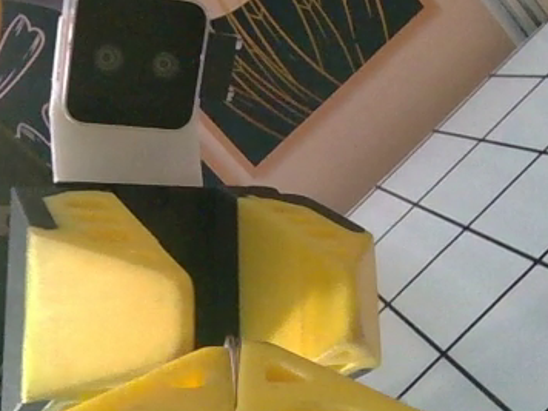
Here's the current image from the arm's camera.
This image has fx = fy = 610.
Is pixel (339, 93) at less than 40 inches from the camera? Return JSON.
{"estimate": true}
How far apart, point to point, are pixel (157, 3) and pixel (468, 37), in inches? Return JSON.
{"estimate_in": 28}
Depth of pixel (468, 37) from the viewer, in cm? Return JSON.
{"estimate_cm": 82}
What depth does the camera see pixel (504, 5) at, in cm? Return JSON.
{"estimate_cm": 80}
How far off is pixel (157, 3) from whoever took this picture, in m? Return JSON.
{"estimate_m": 0.18}
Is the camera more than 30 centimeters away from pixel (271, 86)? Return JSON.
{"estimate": true}
